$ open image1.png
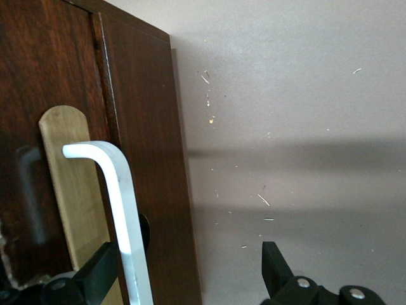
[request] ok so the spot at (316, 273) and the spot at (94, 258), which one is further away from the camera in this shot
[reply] The spot at (316, 273) is farther.
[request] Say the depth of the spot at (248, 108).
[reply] It's 252 mm away.
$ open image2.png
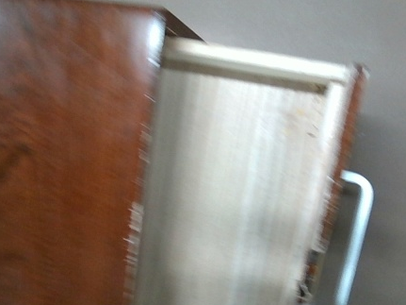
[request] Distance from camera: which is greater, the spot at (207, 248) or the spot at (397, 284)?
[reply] The spot at (397, 284) is more distant.
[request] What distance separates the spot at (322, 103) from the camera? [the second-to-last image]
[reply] I'd say 229 mm.
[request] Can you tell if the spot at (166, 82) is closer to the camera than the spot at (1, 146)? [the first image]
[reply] nope
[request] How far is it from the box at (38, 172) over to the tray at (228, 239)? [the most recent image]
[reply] About 178 mm.
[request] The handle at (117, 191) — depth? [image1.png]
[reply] It's roughly 130 mm from the lens.
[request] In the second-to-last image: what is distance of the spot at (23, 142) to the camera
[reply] Roughly 114 mm from the viewpoint.
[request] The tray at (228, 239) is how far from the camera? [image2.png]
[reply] Approximately 356 mm.
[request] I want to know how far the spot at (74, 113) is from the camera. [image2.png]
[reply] Somewhere near 288 mm.
